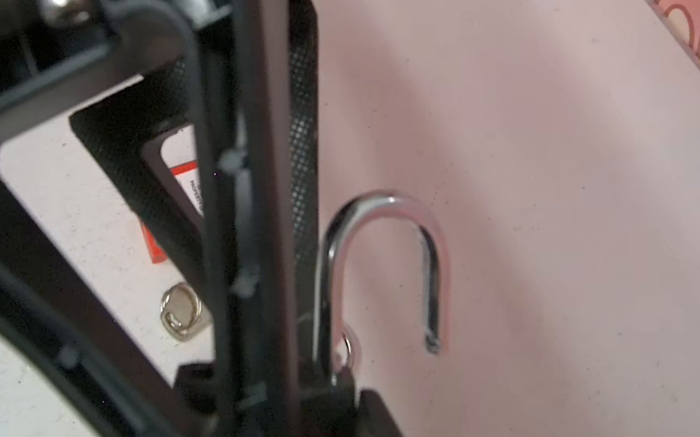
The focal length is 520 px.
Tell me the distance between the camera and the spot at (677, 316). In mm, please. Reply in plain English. The depth is 368 millimetres.
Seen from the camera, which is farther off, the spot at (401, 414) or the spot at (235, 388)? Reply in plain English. It would be the spot at (401, 414).
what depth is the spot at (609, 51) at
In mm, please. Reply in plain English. Roughly 433 millimetres from the viewpoint.
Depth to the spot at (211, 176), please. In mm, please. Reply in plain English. 62 millimetres, roughly.
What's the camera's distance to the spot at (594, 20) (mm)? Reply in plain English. Estimated at 440 millimetres.
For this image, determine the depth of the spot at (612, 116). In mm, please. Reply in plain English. About 409 millimetres.
